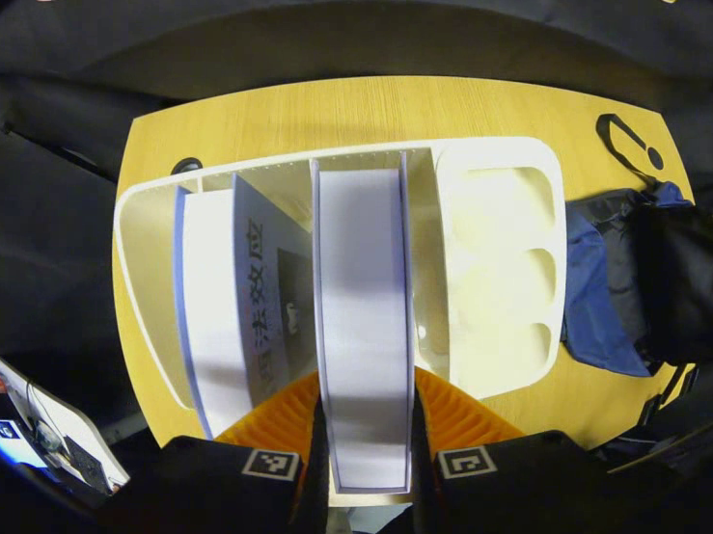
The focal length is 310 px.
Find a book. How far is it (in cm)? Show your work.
Position in the image: (364, 317)
Endpoints: (315, 328), (413, 323)
Size in pixels = √((413 - 315)² + (328 - 323)²) = 98 px
Physical size ≈ 3.7 cm
Depth = focal length × physical size / size in pixels = 310 × 3.7 / 98 = 11.7 cm
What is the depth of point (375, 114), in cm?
38.1
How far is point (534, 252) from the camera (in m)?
0.198
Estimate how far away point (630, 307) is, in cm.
33.2
